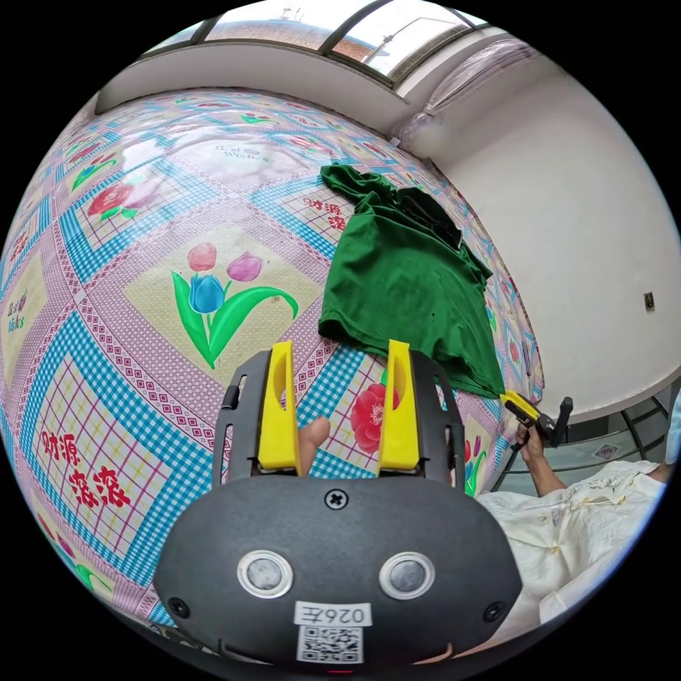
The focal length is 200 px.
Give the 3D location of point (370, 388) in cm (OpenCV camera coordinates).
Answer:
(3.7, 5.8, 26.4)

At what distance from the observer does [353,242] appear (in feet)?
1.030

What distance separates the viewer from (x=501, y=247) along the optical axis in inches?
42.88

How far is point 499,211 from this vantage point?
1014 millimetres

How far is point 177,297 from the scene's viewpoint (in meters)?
0.175

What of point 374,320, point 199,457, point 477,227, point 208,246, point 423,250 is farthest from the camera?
point 477,227

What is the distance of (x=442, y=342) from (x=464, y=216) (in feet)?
4.081

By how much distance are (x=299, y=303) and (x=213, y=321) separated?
107 millimetres

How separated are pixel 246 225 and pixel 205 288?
122 mm

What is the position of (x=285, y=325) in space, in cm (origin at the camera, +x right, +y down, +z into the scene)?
(-6.8, -2.3, 23.2)

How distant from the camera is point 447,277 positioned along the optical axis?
1.553 feet

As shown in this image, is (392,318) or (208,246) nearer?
(208,246)

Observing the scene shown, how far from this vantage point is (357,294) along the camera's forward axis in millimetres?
292

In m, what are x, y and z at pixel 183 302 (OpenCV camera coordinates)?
(-0.177, -0.047, 0.177)

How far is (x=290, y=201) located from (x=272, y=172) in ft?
0.351

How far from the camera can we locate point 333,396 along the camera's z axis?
0.235 metres

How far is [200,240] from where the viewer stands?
0.203m

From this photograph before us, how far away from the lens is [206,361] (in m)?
0.176

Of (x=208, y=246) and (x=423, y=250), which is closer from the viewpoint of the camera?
(x=208, y=246)

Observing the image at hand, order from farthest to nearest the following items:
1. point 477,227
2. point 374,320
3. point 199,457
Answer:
point 477,227, point 374,320, point 199,457

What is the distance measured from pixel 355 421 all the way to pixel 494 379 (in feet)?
1.585

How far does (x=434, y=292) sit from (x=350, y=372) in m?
0.286

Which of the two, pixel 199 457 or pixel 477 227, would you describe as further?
pixel 477 227
